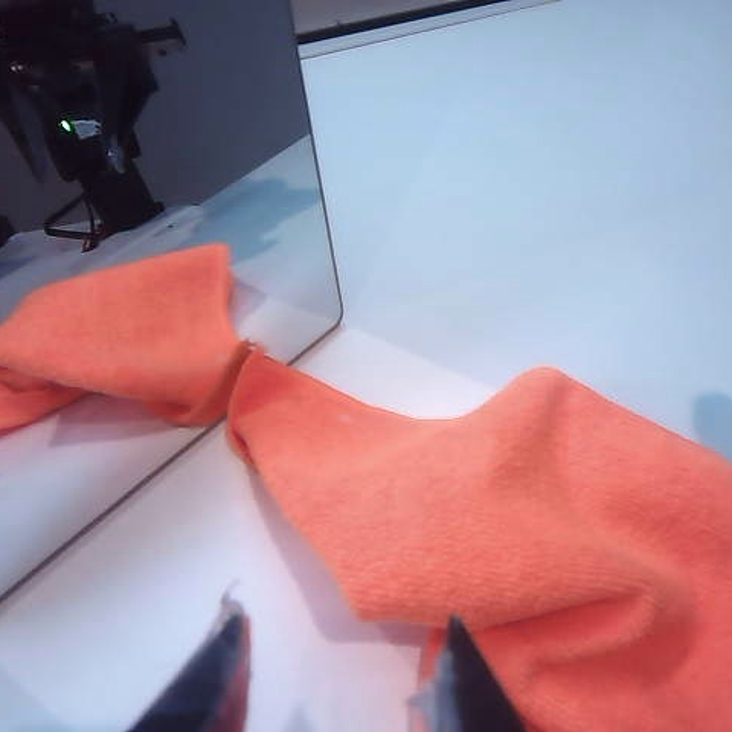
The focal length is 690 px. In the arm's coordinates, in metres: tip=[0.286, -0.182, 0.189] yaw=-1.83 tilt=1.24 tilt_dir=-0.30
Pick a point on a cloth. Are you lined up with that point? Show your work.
Cloth: at (581, 534)
Where the gripper would land, going straight down: below the image
Offset right in the image ~ 0.084 m
Offset up in the image ~ 0.084 m
Image right, in the arm's axes = (cos(yaw), sin(yaw)) = (cos(-1.83), sin(-1.83)) = (-0.256, -0.967)
Image up, in the arm's axes = (-sin(yaw), cos(yaw)) = (0.967, -0.256)
Move = offset right * image right + offset up * image up = 0.084 * (-0.256, -0.967) + 0.084 * (0.967, -0.256) = (0.060, -0.103) m
New position = tip + move = (0.286, -0.182) + (0.060, -0.103) = (0.346, -0.285) m
Distance to move = sqrt(0.060**2 + (-0.103)**2) = 0.119 m
Lined up (within 0.02 m)? 0.119 >= 0.02, so no
